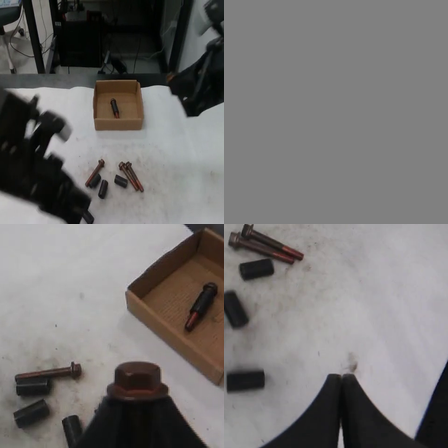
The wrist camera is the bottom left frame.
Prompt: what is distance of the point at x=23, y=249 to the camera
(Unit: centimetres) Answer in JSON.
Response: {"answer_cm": 52.2}

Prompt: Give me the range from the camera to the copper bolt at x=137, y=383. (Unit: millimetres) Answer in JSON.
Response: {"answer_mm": 112}

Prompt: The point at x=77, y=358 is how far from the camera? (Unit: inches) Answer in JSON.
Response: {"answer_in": 17.1}

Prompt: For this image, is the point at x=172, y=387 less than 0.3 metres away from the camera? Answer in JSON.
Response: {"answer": false}

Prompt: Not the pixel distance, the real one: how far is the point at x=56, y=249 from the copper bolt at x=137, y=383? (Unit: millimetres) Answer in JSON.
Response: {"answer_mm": 441}

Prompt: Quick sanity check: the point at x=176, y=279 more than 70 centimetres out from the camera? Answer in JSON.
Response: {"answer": false}

